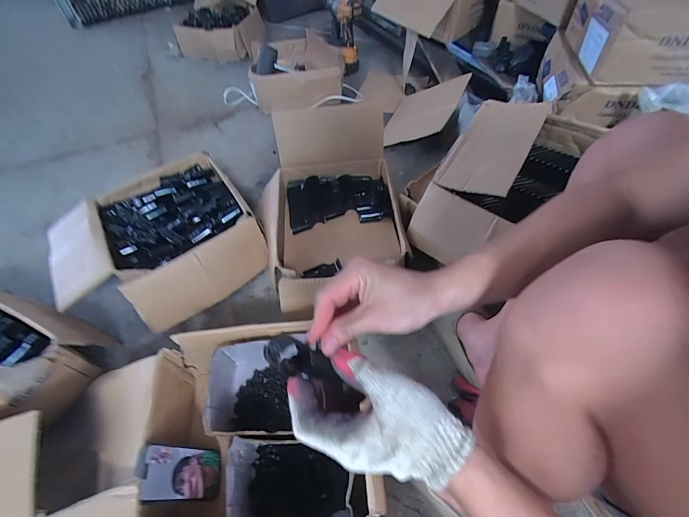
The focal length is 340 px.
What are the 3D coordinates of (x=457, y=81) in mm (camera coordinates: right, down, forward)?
(357, -556, 1057)

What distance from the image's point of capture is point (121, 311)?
785 mm

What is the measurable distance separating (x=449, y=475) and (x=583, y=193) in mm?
309

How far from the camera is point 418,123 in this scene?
3.707 ft

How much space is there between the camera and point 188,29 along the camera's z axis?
1657 mm

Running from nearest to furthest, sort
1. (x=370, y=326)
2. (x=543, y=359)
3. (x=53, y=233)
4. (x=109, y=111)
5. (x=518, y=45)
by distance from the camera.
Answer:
(x=543, y=359) < (x=370, y=326) < (x=53, y=233) < (x=518, y=45) < (x=109, y=111)

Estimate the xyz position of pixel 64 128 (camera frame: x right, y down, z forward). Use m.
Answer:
(-1.120, -0.521, 1.342)

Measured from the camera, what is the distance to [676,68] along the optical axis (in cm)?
67.6

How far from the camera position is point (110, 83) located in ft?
4.75

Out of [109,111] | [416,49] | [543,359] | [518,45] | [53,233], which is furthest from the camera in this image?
[109,111]

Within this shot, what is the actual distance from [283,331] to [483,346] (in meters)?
0.36

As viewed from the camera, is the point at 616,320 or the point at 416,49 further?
the point at 416,49

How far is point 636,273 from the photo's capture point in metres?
0.23

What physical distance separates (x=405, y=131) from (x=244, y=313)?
0.82 metres

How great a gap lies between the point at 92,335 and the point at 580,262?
0.84 meters

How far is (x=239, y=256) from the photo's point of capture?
2.559ft

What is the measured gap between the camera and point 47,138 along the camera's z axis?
130.9 centimetres

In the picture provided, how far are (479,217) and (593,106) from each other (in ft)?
1.38

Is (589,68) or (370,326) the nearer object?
(370,326)

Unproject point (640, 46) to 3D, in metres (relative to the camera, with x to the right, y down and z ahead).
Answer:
(0.579, -0.416, 0.658)

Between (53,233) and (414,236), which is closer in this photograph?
(414,236)

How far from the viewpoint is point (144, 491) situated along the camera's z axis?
1.469 ft

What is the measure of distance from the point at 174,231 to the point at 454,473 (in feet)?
2.44
